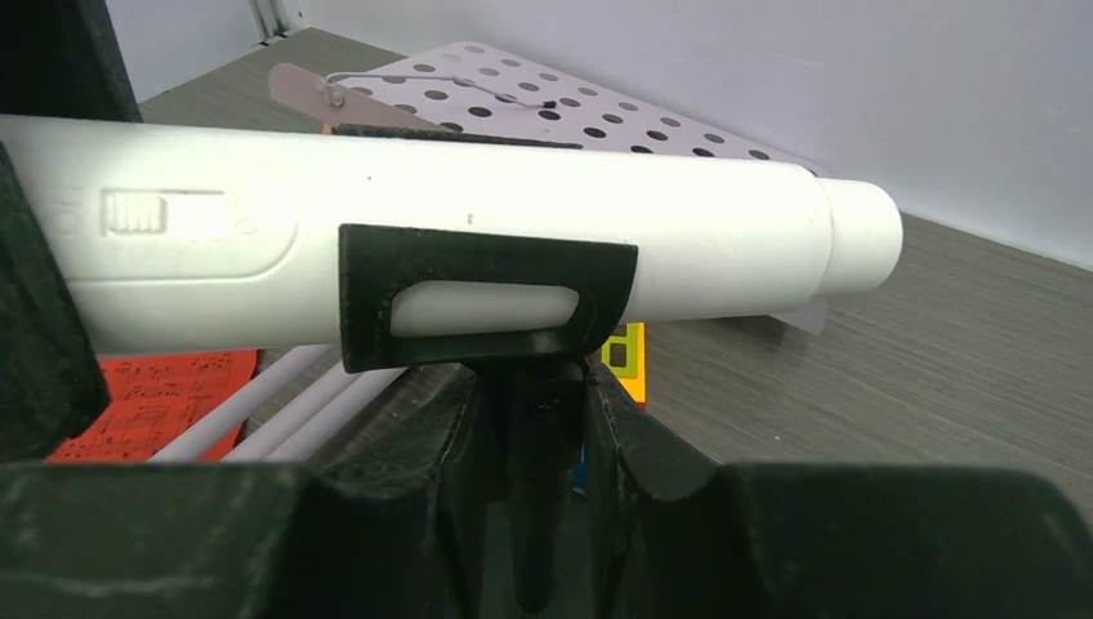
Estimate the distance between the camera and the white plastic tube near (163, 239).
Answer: Around 6.8 centimeters
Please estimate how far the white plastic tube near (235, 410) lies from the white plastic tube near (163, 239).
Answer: Around 22.7 centimeters
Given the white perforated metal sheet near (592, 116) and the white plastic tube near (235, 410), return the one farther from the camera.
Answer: The white perforated metal sheet
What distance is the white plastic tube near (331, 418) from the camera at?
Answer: Around 26.5 centimeters
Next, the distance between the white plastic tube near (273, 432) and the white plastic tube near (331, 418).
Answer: Around 2.7 centimeters
